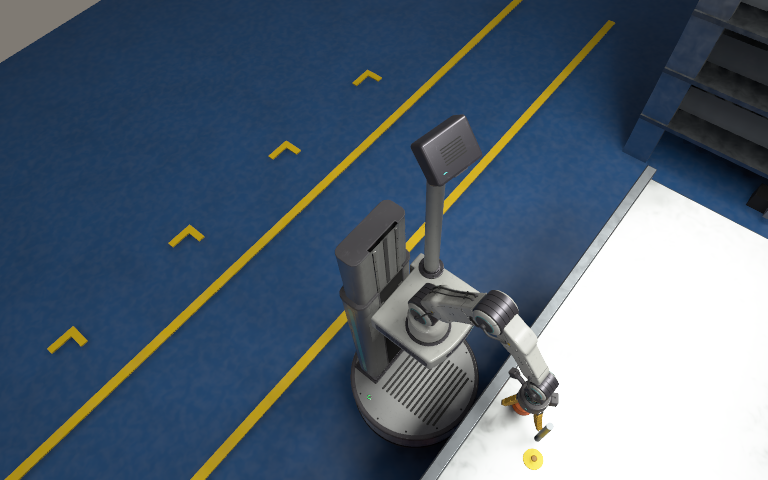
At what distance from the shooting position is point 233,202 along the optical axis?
10.514 feet

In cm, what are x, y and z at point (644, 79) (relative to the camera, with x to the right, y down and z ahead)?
(172.5, -106.3, 355.1)

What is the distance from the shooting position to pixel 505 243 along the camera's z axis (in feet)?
9.745

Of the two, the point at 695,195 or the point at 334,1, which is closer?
the point at 695,195

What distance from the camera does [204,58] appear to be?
3.870 meters

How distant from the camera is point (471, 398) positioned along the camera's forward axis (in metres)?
2.308

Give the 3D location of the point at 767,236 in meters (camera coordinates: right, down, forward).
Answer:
(2.083, -0.019, 2.912)

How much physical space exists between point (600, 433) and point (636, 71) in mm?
2802

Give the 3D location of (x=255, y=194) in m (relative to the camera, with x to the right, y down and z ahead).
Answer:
(-0.773, -0.274, 3.227)

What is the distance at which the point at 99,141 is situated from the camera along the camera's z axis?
11.511 feet

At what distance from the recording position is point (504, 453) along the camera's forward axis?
1618 millimetres

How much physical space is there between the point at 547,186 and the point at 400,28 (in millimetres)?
1686

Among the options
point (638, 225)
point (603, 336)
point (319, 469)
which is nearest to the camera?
point (603, 336)

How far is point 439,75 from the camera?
364.3 cm

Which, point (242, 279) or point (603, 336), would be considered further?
point (242, 279)

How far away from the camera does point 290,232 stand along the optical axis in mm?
3077

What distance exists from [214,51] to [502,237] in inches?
98.57

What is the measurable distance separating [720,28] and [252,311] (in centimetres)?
260.5

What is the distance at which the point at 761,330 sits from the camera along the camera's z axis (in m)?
1.771

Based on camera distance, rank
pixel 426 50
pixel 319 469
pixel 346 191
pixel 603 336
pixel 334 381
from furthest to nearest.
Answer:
pixel 426 50 → pixel 346 191 → pixel 334 381 → pixel 319 469 → pixel 603 336

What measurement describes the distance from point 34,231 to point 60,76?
133.7 cm

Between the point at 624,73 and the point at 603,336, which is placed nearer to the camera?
the point at 603,336

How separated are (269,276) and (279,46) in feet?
6.150
